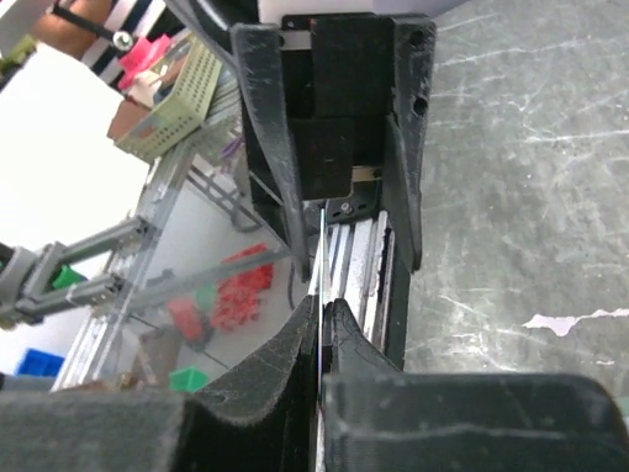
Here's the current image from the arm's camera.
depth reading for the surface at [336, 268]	53 centimeters
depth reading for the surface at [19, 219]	213 centimeters
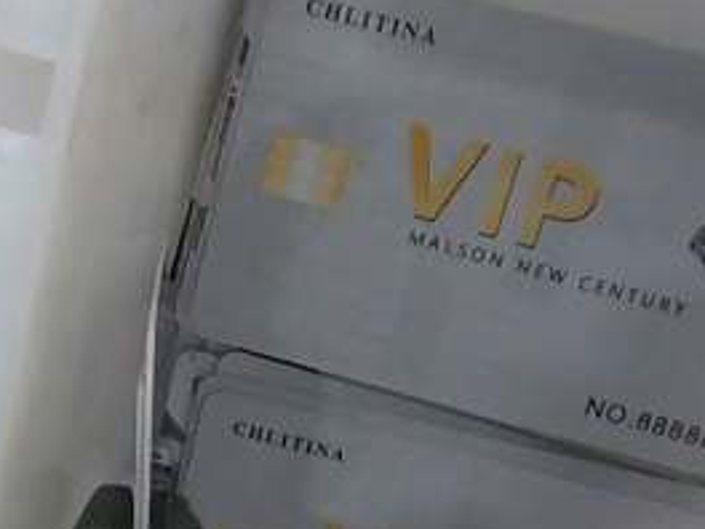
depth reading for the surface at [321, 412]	15 centimeters
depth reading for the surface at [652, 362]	15 centimeters
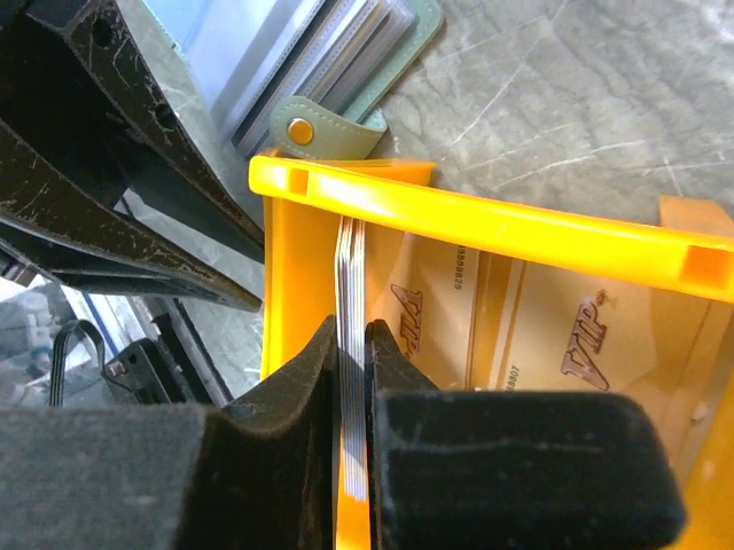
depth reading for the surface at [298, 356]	11 centimeters
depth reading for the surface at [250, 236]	19 centimeters
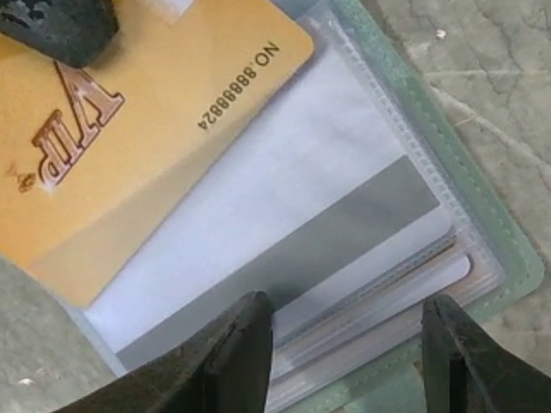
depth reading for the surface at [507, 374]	9 centimeters
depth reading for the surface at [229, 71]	14 centimeters
